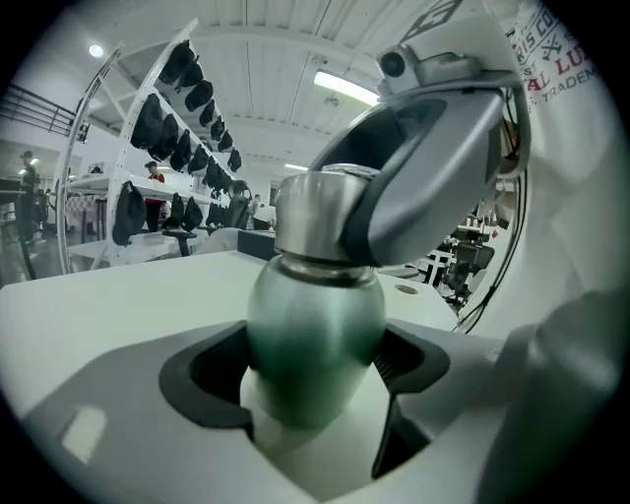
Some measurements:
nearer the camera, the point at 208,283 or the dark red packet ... Not found
the round-bellied green metal travel cup distance to camera ... 2.6in
the point at 188,158 depth from viewpoint ... 28.1in
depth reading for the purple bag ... No purple bag in this image
